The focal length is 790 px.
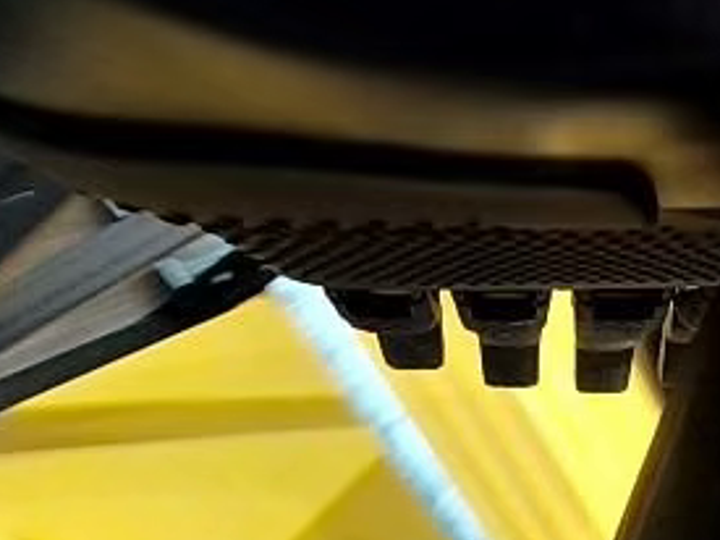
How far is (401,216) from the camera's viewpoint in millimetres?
78

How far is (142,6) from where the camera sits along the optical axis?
6.2cm

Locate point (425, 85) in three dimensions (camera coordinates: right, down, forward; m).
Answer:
(0.005, -0.013, 0.061)

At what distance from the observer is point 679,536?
0.064 meters

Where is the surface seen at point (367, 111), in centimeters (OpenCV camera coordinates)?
(0.1, -1.1, 6.4)

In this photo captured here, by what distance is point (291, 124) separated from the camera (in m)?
0.066

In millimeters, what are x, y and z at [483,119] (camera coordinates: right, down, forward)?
(9, -11, 61)

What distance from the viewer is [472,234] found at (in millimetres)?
79

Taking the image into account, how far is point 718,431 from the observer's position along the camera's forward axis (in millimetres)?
61

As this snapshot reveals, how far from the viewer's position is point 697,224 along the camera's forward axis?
6.6cm

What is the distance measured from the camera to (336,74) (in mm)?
62

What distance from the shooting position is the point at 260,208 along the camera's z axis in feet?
0.260
